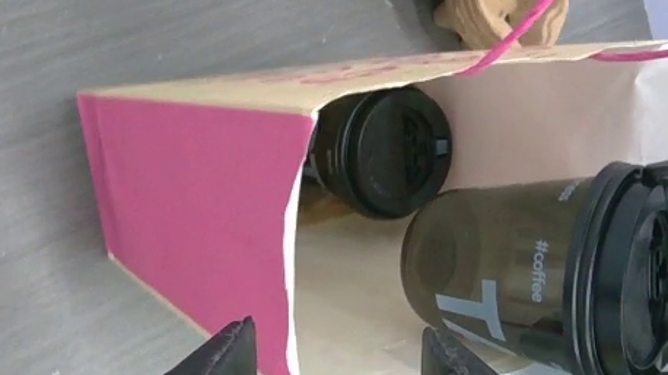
claw tip to the tan-and-pink paper bag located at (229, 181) distance (centimetres) = 8.5
